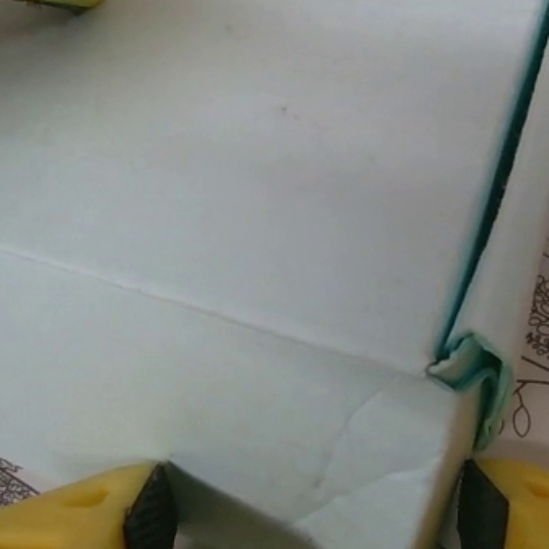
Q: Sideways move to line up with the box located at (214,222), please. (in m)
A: Left 0.014 m
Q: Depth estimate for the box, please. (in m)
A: Approximately 0.085 m
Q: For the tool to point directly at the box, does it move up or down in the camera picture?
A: Up
